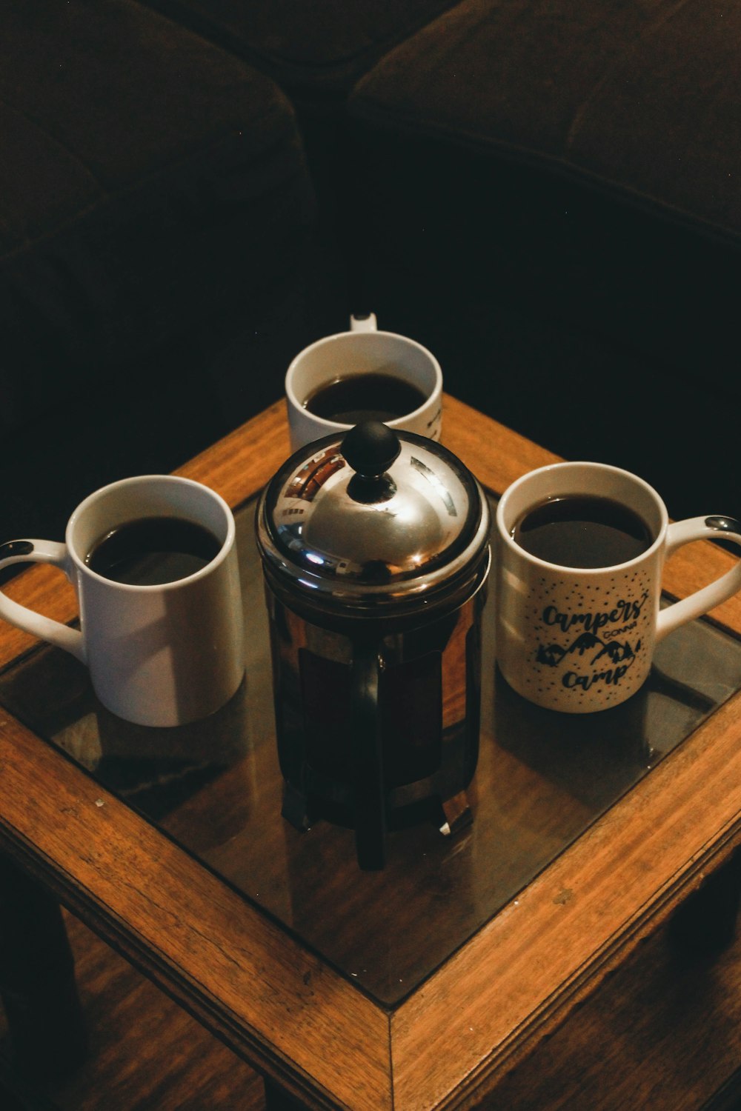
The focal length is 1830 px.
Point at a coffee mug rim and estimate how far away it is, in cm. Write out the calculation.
Pixel: (567, 566)
Edge pixels: (496, 515), (667, 522)
Apparent span = √((667 - 496)² + (522 - 515)²) = 171 px
Actual span ≈ 8.4 cm
Distance = focal length × actual span / apparent span = 1830 × 8.4 / 171 = 89.9 cm
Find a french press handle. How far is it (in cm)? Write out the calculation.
Pixel: (368, 755)
Edge pixels: (361, 642), (370, 869)
Apparent span = √((370 - 361)² + (869 - 642)²) = 227 px
Actual span ≈ 9.7 cm
Distance = focal length × actual span / apparent span = 1830 × 9.7 / 227 = 78.2 cm
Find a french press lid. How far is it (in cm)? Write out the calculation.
Pixel: (374, 521)
Edge pixels: (257, 521), (487, 521)
Apparent span = 487 - 257 = 230 px
Actual span ≈ 10.3 cm
Distance = focal length × actual span / apparent span = 1830 × 10.3 / 230 = 82.0 cm
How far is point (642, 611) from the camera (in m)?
0.912
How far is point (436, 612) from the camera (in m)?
0.823
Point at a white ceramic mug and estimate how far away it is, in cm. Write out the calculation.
Pixel: (362, 361)
Edge pixels: (286, 384), (441, 371)
Apparent span = √((441 - 286)² + (384 - 371)²) = 156 px
Actual span ≈ 8.7 cm
Distance = focal length × actual span / apparent span = 1830 × 8.7 / 156 = 102.1 cm
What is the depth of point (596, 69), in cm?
136.0
